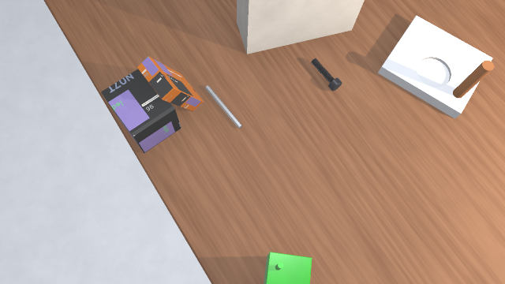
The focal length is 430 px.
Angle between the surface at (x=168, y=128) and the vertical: 0 deg
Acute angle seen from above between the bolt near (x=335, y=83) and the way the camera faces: 42 deg
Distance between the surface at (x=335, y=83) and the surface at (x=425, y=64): 11.5cm
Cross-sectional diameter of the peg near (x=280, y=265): 0.5cm
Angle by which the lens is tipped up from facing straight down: 20 deg
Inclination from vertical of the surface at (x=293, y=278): 90 deg
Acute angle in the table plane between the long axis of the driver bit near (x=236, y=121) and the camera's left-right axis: 52 deg
